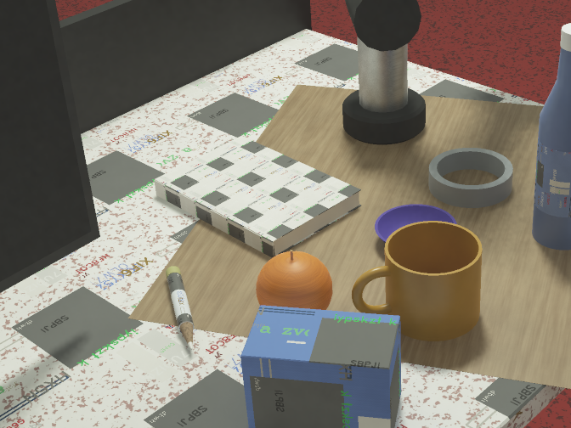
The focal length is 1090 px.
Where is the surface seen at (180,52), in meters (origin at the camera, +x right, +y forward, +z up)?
(-0.142, 1.475, 0.219)

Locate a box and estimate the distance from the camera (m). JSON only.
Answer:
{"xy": [322, 368], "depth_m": 0.859}

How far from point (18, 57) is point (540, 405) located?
1.762ft

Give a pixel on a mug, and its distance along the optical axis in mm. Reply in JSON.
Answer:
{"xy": [428, 295], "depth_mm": 973}

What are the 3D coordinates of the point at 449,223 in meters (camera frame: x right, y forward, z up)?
(0.156, 1.029, -0.009)

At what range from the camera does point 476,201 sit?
1184 millimetres

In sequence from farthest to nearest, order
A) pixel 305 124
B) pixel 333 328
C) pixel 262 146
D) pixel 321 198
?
1. pixel 305 124
2. pixel 262 146
3. pixel 321 198
4. pixel 333 328

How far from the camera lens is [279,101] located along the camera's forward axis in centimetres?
144.1

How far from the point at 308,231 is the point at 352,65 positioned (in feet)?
1.42

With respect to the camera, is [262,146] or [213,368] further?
[262,146]

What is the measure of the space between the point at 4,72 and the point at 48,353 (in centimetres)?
27.9

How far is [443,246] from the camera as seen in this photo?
3.427 feet

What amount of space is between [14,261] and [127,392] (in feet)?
0.50

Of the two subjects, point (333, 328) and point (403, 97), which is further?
point (403, 97)

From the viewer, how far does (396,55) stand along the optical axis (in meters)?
1.28

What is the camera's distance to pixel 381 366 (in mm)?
847

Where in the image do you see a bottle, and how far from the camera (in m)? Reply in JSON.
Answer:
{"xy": [568, 148], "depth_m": 1.046}

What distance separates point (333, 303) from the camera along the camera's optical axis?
1.06 metres

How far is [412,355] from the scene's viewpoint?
0.99 metres

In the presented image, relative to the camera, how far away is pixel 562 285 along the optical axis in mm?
1059
